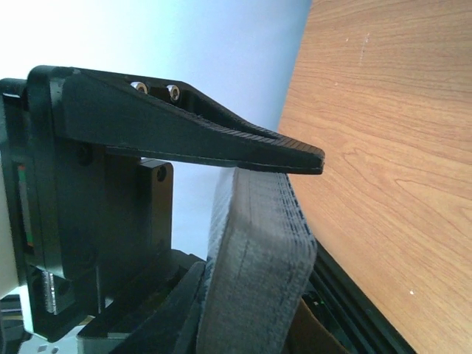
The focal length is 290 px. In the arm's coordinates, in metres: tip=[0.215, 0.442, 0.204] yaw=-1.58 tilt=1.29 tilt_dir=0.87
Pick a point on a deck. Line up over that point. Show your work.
Deck: pixel (254, 258)
Going straight down, the gripper lands: right of the picture
Error right in the picture ~ 0.043 m (measured parallel to the ground, though from here the point appears left of the landing spot)
Error up in the picture ~ 0.009 m
Picture right, in the arm's axes = (cos(yaw), sin(yaw)) = (cos(-1.58), sin(-1.58)) = (-0.009, -1.000)
Picture up, in the arm's axes = (-sin(yaw), cos(yaw)) = (1.000, -0.009)
Move = error right * picture right + error up * picture up = 0.043 * (-0.009, -1.000) + 0.009 * (1.000, -0.009) = (0.009, -0.043) m
Goal = tip + move = (0.215, 0.442) + (0.009, -0.043) = (0.224, 0.399) m
Length of the move = sqrt(0.009**2 + (-0.043)**2) = 0.044 m
Lined up before moving (within 0.02 m)? 0.044 >= 0.02, so no
